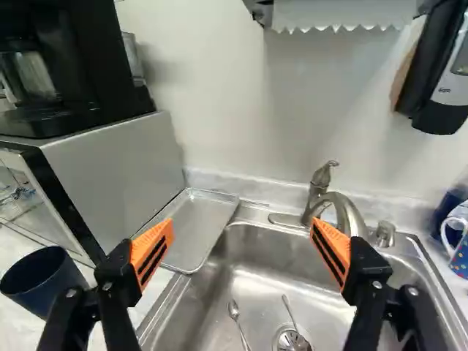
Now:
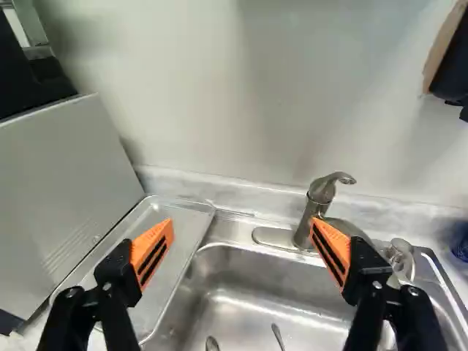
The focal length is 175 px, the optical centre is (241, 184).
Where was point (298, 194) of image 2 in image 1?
[304, 188]
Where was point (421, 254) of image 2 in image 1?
[406, 237]
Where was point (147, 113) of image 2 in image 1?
[196, 125]
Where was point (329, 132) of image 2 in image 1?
[327, 140]
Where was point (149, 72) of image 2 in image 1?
[203, 98]
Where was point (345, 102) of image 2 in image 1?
[337, 119]
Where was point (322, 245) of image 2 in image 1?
on the gripper
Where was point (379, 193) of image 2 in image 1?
[369, 188]
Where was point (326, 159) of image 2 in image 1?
[326, 160]
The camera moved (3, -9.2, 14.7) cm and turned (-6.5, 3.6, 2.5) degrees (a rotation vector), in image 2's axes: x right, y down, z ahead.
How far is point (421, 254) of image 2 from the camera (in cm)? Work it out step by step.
Same point in image 1: (406, 237)
Lens distortion: too large to triangulate
Estimated depth ≈ 41.2 cm
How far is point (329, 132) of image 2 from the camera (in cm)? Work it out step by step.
Same point in image 1: (327, 140)
Lens distortion: small
With the camera's turn undone = (327, 140) rotated by (6.5, -3.6, -2.5) degrees = (314, 116)
Shift in y = 116 - 132 = -16 px
Pixels from centre = 116 - 184 = -68 px
Depth = (focal length · move down - pixels from centre · move ahead) / shift = (175 · (-9.2) - (-68) · 14.7) / (-16) = (-1610 - (-999.6)) / (-16) = -610.4 / (-16) = 38.1 cm
